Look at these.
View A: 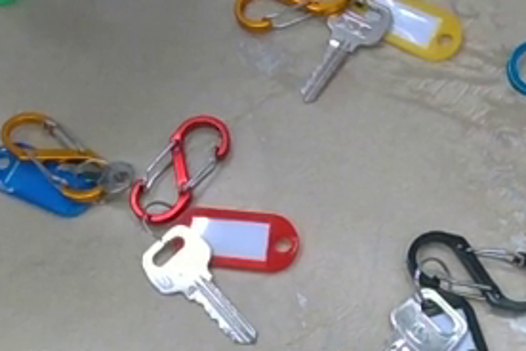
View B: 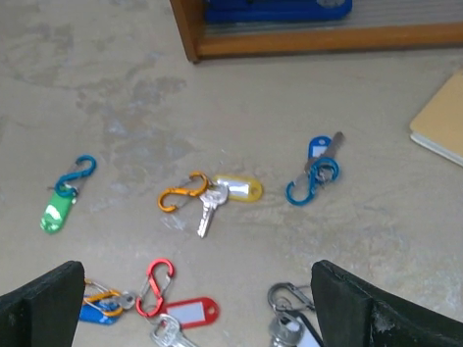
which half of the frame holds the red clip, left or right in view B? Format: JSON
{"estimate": "left"}

